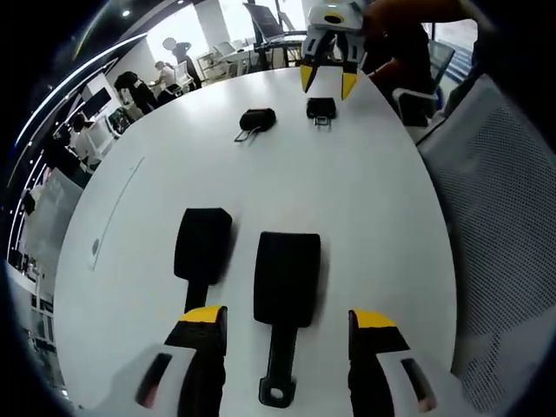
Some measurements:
[request] How far is pixel <172, 193> from me, looking through this camera? Report lengths in cm. Tell me briefly.
[reply] Looking through the camera, pixel <172, 193> is about 23.7 cm away.
[request] camera distance: pixel <254, 338> less than pixel <379, 118>?
[reply] Yes
[request] distance from camera to pixel <437, 281>? Report lengths in cm. Tell me briefly.
[reply] Looking through the camera, pixel <437, 281> is about 12.7 cm away.
[request] How far back from the lens is pixel <238, 177>? Report lengths in cm. Tell me briefly.
[reply] Measured from the camera, pixel <238, 177> is 22.5 cm away.
[request] How far is pixel <250, 120> from me, looking through this camera? Report lengths in cm. Tell me briefly.
[reply] From the viewpoint of this photo, pixel <250, 120> is 25.8 cm away.
